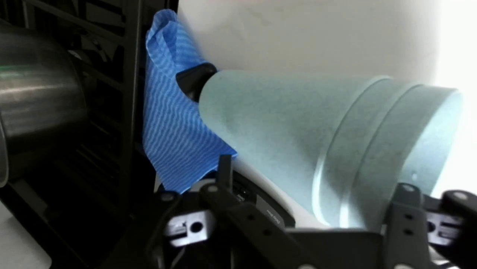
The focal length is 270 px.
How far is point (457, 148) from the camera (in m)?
0.185
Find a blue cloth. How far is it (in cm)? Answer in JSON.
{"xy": [184, 148], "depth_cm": 28.5}
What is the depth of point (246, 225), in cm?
8.9
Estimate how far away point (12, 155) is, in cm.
28.1
